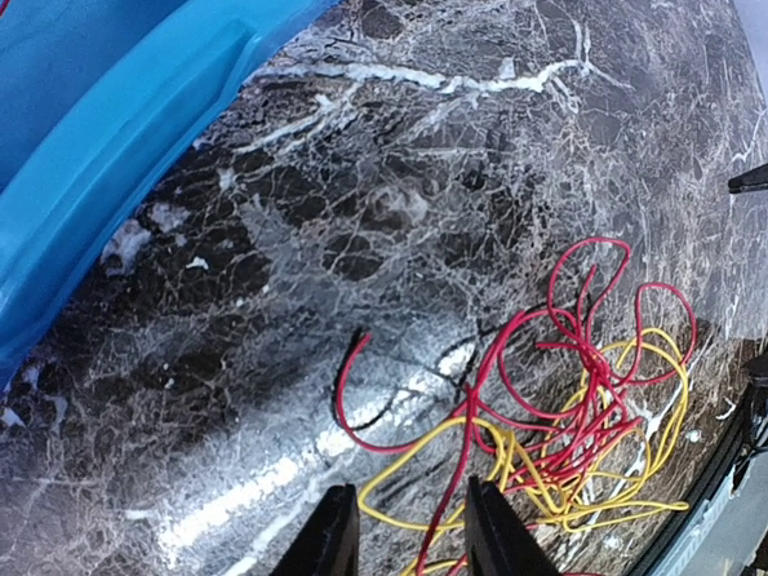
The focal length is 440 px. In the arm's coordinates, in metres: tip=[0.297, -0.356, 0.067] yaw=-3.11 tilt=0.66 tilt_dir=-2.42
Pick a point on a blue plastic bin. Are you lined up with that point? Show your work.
Blue plastic bin: at (131, 60)
Where the gripper would land if lowered straight down: (332, 433)
Error right in the image ≈ -0.055 m
Error up in the image ≈ 0.091 m
Image right, in the arm's axes = (cos(yaw), sin(yaw)) = (cos(-3.11), sin(-3.11)) = (-1.000, -0.032)
Image up, in the arm's axes = (-sin(yaw), cos(yaw)) = (0.032, -1.000)
Move = error right × image right + error up × image up = -0.055 × (-1.000, -0.032) + 0.091 × (0.032, -1.000) = (0.058, -0.089) m
Target = tip + move = (0.297, -0.356) + (0.058, -0.089) = (0.355, -0.445) m
Length of the move = √(0.058² + (-0.089)²) = 0.106 m
Lined up (within 0.02 m)? 0.106 ≥ 0.02, so no
